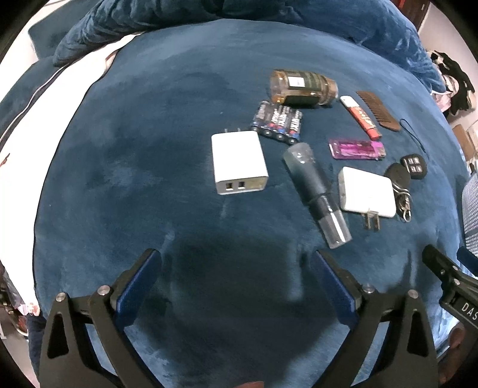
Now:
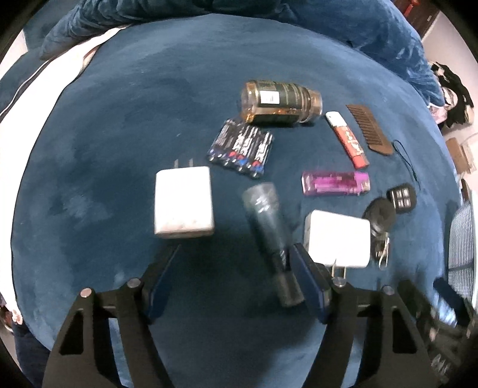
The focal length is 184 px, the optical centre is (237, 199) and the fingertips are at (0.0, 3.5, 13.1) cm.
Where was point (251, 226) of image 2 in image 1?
[294, 178]
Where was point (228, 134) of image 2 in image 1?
[266, 111]
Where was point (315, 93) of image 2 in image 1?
[330, 80]
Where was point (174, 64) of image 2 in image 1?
[199, 61]
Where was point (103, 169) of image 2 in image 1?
[146, 143]
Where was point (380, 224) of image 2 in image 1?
[399, 183]
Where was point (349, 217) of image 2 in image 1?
[374, 174]
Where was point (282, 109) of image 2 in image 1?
[307, 91]
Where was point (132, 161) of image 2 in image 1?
[177, 135]
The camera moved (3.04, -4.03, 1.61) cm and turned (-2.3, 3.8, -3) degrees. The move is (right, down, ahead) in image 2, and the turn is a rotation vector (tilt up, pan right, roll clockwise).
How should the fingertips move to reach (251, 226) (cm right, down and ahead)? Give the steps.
In image 1: (294, 178)
Lens distortion: small
Without the rotation = (294, 178) rotated by (2.3, -3.8, 3) degrees = (282, 174)
Parallax in y = 174 - 226 = -52 px
Pixels from centre = 174 - 199 = -25 px
Depth = (focal length · move down - pixels from centre · move ahead) / parallax = (184 · (-4.03) - (-25) · 1.61) / (-52) = (-741.52 - (-40.25)) / (-52) = -701.27 / (-52) = 13.5 cm
Right of the camera = (x - centre x) · depth / focal length = (251 - 237) · 13.5 / 184 = 1.0 cm
Down from the camera = (y - centre y) · depth / focal length = (226 - 199) · 13.5 / 184 = 2.0 cm
From the fingertips = (right, down, depth) - fingertips = (1.0, 2.0, 13.5) - (0.0, 3.5, 13.1) = (1.0, -1.5, 0.4) cm
Between the fingers? maybe
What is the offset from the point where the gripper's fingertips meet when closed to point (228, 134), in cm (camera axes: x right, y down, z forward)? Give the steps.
In image 1: (266, 111)
Lens distortion: too large to triangulate
Depth by eye ≈ 16.0 cm
Right of the camera ≈ -0.8 cm
Down from the camera ≈ -5.9 cm
From the fingertips = (right, down, depth) - fingertips = (-0.8, -5.9, 16.0) - (0.0, 3.5, 13.1) = (-0.8, -9.4, 2.9) cm
Between the fingers? no
